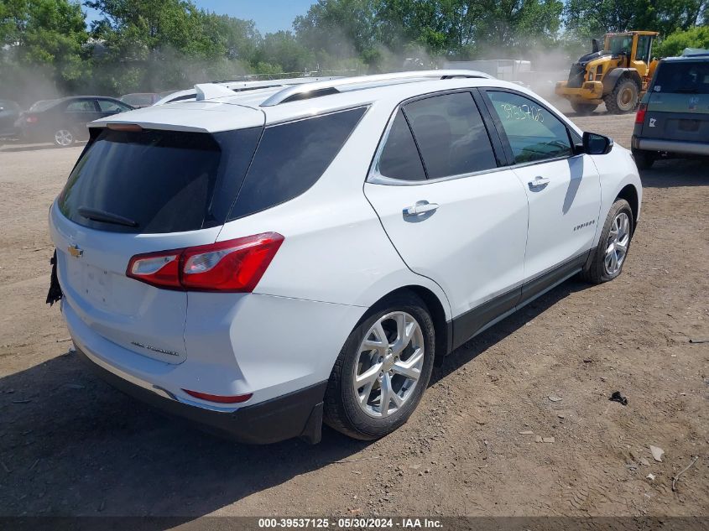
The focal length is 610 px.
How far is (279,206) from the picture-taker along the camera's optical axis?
2705 mm

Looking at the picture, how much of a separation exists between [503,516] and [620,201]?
3334 millimetres

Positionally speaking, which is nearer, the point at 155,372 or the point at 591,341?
the point at 155,372

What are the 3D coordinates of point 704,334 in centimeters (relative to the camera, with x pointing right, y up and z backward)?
(247, -49, -434)

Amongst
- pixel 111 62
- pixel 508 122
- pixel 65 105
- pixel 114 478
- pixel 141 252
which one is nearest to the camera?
pixel 141 252

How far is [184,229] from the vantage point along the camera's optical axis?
2574mm

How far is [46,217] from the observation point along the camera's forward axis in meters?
8.39

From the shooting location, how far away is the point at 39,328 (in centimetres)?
481

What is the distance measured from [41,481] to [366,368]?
1730 millimetres

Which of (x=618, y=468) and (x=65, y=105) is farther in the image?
(x=65, y=105)

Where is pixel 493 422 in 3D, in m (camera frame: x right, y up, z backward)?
(0.78, -0.88, -3.45)

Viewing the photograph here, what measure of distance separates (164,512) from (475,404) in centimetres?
181

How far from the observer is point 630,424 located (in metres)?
3.37

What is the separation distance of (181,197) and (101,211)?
0.51 m

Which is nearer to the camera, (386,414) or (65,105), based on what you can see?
(386,414)

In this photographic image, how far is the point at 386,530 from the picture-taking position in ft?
8.96

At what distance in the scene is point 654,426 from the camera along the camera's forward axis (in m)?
3.34

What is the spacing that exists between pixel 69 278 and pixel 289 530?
1725mm

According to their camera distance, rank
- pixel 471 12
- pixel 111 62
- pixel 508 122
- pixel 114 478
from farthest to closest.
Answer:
pixel 471 12, pixel 111 62, pixel 508 122, pixel 114 478

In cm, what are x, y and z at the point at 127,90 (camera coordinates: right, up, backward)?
(-1320, 1022, -3578)

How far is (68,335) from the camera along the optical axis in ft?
15.2

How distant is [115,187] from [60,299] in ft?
3.44

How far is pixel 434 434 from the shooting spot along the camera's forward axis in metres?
3.38
